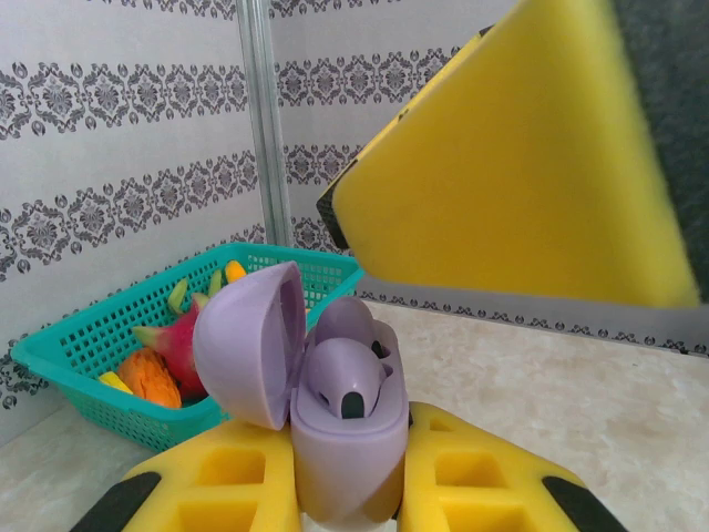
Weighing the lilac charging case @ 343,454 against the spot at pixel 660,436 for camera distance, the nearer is the lilac charging case @ 343,454.
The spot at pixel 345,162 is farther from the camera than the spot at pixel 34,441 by 0.276 m.
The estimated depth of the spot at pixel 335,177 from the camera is 0.757 m.
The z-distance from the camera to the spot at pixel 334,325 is 0.095 m.
